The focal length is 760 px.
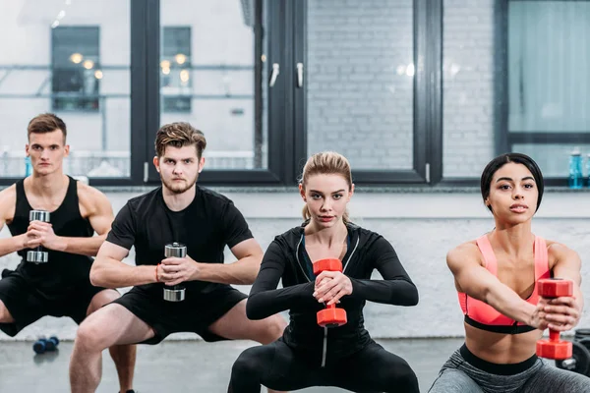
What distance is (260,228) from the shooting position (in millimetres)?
4773

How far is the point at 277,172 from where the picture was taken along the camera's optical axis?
4.90 meters

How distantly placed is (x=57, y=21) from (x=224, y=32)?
1168 millimetres

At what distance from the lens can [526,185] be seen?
228cm

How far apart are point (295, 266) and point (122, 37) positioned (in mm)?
2943

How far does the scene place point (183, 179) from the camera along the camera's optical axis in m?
3.01

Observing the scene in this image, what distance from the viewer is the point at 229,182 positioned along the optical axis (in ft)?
16.0

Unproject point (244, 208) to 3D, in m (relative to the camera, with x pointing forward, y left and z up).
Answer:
(4.78, 0.32, -0.08)

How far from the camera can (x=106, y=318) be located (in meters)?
2.91

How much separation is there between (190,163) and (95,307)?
812 millimetres

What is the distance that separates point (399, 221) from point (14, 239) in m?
2.45

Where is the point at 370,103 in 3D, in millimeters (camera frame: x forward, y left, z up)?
(5191, -517, 638)

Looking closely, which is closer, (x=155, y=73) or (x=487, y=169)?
(x=487, y=169)

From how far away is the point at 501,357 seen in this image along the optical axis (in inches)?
90.4

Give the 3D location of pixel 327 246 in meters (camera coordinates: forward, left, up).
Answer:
(2.58, -0.11, -0.17)

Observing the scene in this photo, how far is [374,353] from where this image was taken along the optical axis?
250 cm

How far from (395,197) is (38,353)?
2.35 metres

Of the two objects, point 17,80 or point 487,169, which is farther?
point 17,80

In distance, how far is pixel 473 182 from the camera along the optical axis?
4.94 metres

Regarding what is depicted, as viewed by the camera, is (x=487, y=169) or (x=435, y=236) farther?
(x=435, y=236)

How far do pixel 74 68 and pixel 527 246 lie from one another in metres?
3.89
